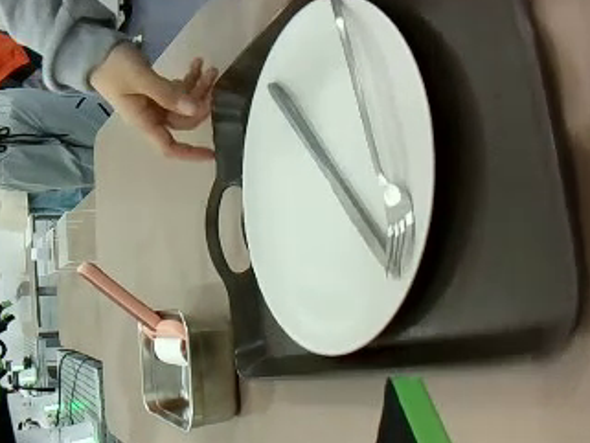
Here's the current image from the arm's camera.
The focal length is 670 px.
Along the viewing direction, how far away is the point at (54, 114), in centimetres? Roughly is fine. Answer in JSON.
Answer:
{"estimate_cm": 183}
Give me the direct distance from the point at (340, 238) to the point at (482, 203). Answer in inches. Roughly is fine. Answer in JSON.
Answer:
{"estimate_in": 5}
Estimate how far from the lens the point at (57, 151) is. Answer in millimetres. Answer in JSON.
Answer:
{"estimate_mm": 1862}
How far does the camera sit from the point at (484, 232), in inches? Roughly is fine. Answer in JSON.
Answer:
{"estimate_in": 14}
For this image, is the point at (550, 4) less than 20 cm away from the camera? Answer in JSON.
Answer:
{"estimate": false}
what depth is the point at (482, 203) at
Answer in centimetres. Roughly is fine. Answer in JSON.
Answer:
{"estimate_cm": 37}
